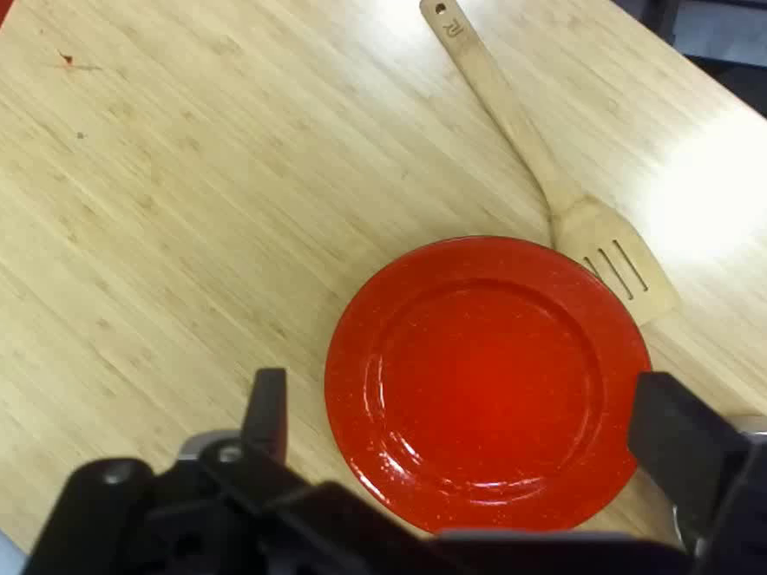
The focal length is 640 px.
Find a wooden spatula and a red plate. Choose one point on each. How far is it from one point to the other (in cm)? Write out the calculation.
Wooden spatula: pixel (593, 235), depth ≈ 48.9 cm
Red plate: pixel (486, 361), depth ≈ 53.3 cm
Gap in the image plane ≈ 12.4 cm
Depth gap = 53.3 - 48.9 = 4.4 cm
Total distance = sqrt(gap in the image plane^2 + depth gap^2) = sqrt(12.4^2 + 4.4^2) = 13.2 cm
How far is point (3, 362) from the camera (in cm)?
67.1
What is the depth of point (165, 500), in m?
0.11
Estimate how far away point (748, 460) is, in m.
0.12
